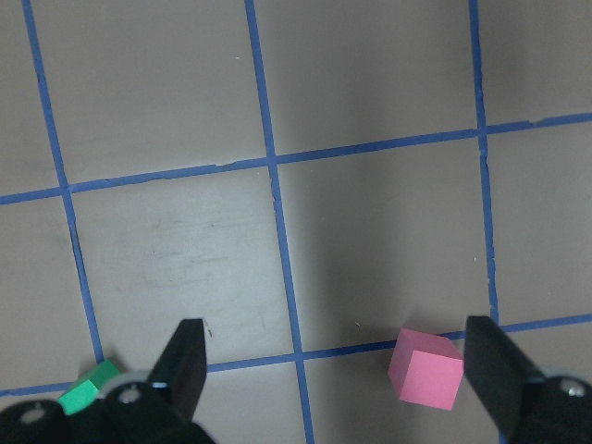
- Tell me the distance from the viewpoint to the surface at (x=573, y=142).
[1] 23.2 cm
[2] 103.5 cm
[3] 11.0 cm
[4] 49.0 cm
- [4] 49.0 cm
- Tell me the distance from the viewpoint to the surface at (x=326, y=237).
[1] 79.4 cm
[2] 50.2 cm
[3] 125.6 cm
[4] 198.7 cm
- [2] 50.2 cm
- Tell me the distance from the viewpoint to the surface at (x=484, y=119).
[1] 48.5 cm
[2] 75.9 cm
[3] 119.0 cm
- [1] 48.5 cm
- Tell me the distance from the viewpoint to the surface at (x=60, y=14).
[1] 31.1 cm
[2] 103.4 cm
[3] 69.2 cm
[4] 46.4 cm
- [4] 46.4 cm
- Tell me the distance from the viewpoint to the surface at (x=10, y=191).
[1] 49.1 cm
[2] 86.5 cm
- [1] 49.1 cm
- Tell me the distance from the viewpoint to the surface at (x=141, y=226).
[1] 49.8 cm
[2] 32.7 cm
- [1] 49.8 cm
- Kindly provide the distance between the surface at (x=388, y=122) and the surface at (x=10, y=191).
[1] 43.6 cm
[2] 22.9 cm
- [1] 43.6 cm
